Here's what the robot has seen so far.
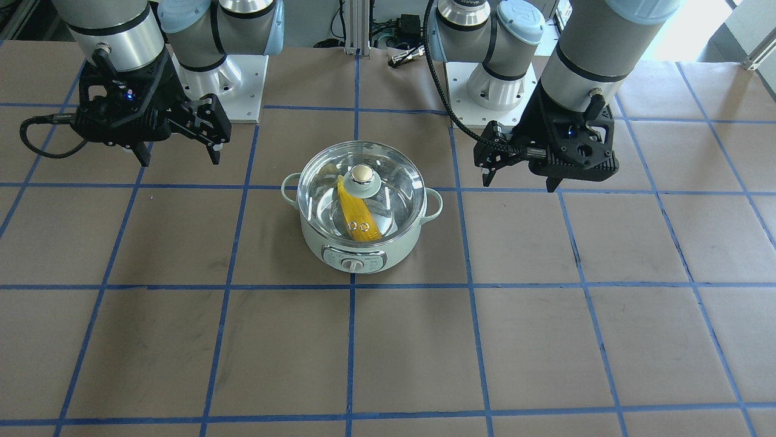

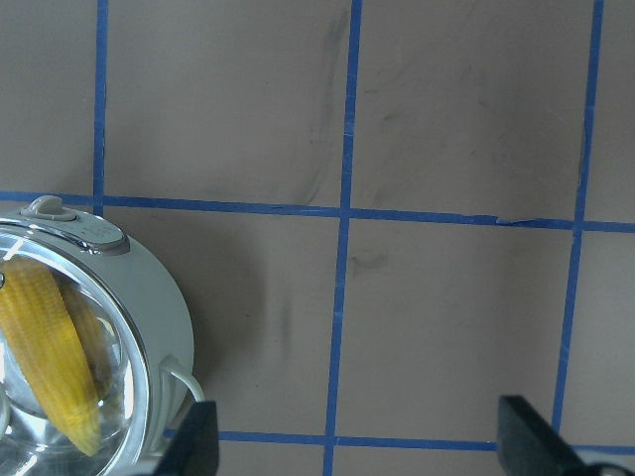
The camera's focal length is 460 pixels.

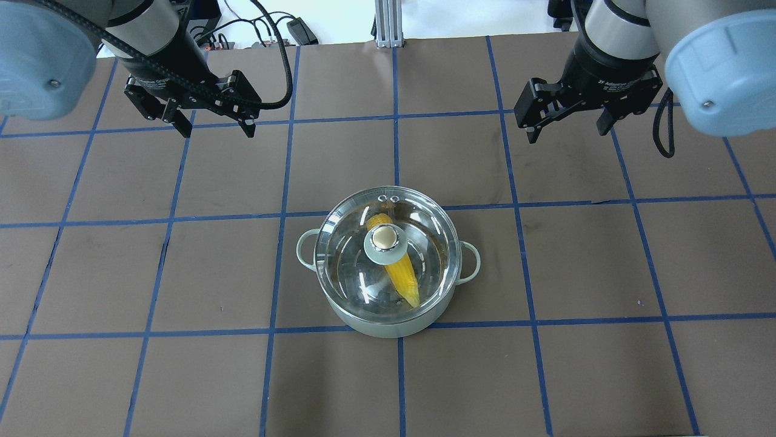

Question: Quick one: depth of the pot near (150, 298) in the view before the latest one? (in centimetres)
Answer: 37.5

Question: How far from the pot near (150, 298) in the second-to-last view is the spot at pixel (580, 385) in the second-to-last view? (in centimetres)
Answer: 43.8

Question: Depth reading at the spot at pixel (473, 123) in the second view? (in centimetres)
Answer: 45.2

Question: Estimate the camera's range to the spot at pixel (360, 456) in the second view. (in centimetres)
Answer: 48.3

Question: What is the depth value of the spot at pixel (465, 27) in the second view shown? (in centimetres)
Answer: 44.3

